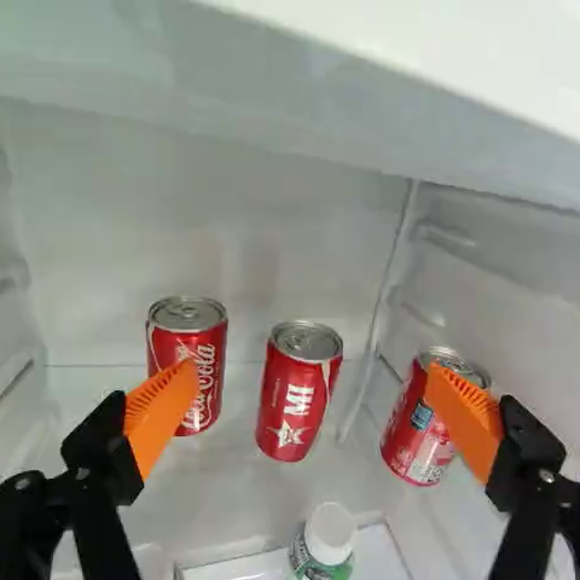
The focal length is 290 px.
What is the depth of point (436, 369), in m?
0.173
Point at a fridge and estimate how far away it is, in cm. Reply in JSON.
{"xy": [550, 247], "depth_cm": 20.2}
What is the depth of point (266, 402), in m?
0.217
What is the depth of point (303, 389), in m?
0.200
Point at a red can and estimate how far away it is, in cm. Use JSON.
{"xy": [302, 349], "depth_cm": 20.3}
